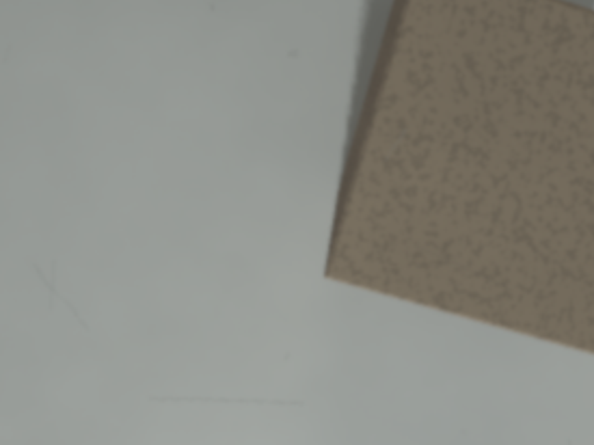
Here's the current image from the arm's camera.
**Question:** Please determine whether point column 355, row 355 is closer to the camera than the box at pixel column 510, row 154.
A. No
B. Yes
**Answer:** A

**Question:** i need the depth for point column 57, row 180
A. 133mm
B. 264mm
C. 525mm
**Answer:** B

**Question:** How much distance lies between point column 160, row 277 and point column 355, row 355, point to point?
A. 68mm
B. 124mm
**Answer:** A

